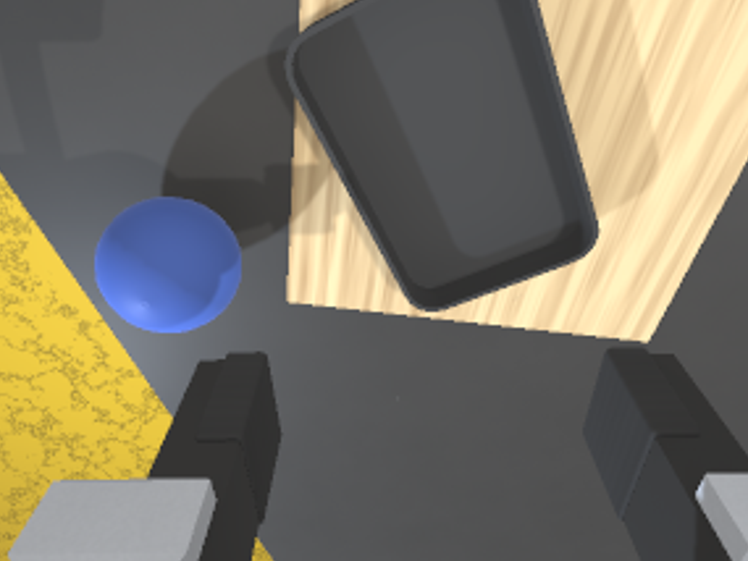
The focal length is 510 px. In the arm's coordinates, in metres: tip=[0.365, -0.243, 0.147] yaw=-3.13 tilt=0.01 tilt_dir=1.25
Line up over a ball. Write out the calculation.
Ball: pixel (169, 266)
Where the gripper would land: (406, 151)
Gap right in the picture ≈ -0.104 m
Gap up in the picture ≈ -0.031 m
Picture right, in the arm's axes = (cos(yaw), sin(yaw)) = (cos(-3.13), sin(-3.13)) = (-1.000, -0.012)
Picture up, in the arm's axes = (-sin(yaw), cos(yaw)) = (0.012, -1.000)
Move = gap right * picture right + gap up * picture up = -0.104 * (-1.000, -0.012) + (-0.031) * (0.012, -1.000) = (0.104, 0.032) m
Goal = tip + move = (0.365, -0.243) + (0.104, 0.032) = (0.469, -0.211) m
Distance to move = sqrt(0.104^2 + 0.032^2) = 0.109 m
Lined up already (within 0.02 m)? 0.109 >= 0.02, so no
